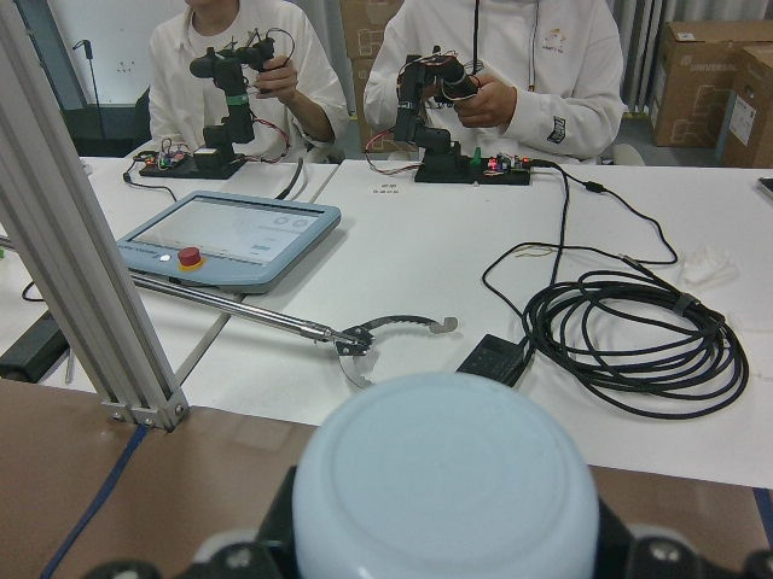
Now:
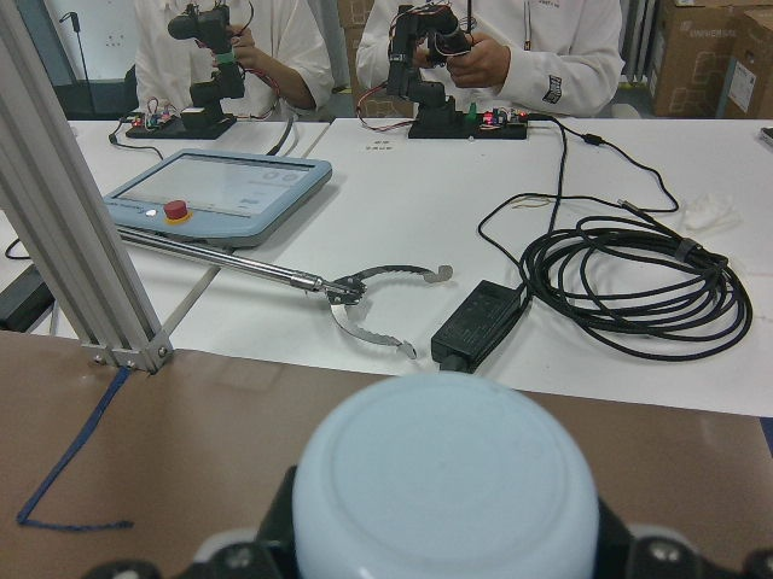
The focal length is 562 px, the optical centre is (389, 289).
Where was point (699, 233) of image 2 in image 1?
[698, 286]
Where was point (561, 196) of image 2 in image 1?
[563, 245]
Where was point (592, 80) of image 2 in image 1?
[594, 122]
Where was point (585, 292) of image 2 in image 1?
[586, 347]
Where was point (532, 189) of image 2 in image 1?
[534, 238]
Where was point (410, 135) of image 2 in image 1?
[416, 179]
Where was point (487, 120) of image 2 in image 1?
[491, 165]
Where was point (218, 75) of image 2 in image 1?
[228, 120]
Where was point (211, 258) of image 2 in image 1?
[223, 306]
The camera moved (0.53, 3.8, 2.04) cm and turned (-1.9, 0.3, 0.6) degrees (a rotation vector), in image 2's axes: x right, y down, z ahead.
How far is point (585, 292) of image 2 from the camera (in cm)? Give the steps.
Same point in image 1: (586, 347)
Lens distortion: small
With the camera's turn undone = (586, 347) rotated by (1.9, -0.3, -0.6) degrees = (583, 326)
Shift in y = 326 - 292 = 34 px
Pixels from centre = 326 - 289 = 37 px
Depth = (focal length * move down - pixels from centre * move ahead) / shift = (562 * 3.8 - 37 * 2.04) / 34 = (2135.6 - 75.48) / 34 = 2060.12 / 34 = 60.6 cm
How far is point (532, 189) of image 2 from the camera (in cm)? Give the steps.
Same point in image 1: (534, 238)
Lens distortion: small
With the camera's turn undone = (534, 238) rotated by (1.9, -0.3, -0.6) degrees = (531, 218)
Shift in y = 218 - 189 = 29 px
Pixels from centre = 218 - 289 = -71 px
Depth = (focal length * move down - pixels from centre * move ahead) / shift = (562 * 3.8 - (-71) * 2.04) / 29 = (2135.6 - (-144.84)) / 29 = 2280.44 / 29 = 78.6 cm
